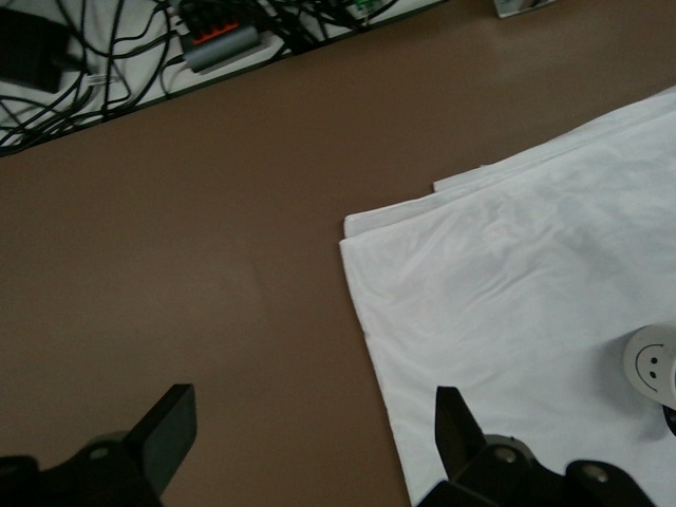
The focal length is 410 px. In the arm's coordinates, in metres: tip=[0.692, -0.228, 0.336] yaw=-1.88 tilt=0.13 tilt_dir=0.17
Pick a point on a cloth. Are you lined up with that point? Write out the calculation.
Cloth: at (503, 287)
Spot straight below the gripper: (350, 314)
Offset right in the picture ≈ 0.184 m
Offset up in the picture ≈ 0.029 m
Picture right, in the arm's axes = (cos(yaw), sin(yaw)) = (cos(-1.88), sin(-1.88)) = (-0.304, -0.953)
Picture up, in the arm's axes = (-sin(yaw), cos(yaw)) = (0.953, -0.304)
Move = offset right · picture right + offset up · picture up = 0.184 · (-0.304, -0.953) + 0.029 · (0.953, -0.304) = (-0.028, -0.184) m
Target = tip + move = (0.692, -0.228) + (-0.028, -0.184) = (0.664, -0.412) m
Length of the move = √((-0.028)² + (-0.184)²) = 0.186 m
Lined up (within 0.02 m)? 0.186 ≥ 0.02, so no
